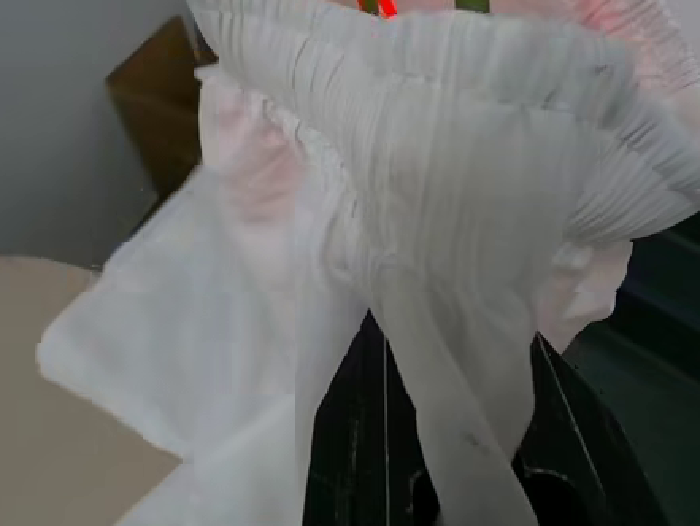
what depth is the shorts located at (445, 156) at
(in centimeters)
6.5 cm from the camera.

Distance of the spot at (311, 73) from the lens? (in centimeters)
That's 8.5 cm.

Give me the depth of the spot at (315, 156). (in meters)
The camera is 0.107 m from the spot at (315, 156).

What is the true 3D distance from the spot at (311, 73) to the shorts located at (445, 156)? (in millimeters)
Straight line: 28 mm.

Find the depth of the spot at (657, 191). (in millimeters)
Depth: 75 mm.

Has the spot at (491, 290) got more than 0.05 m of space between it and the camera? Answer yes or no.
Yes

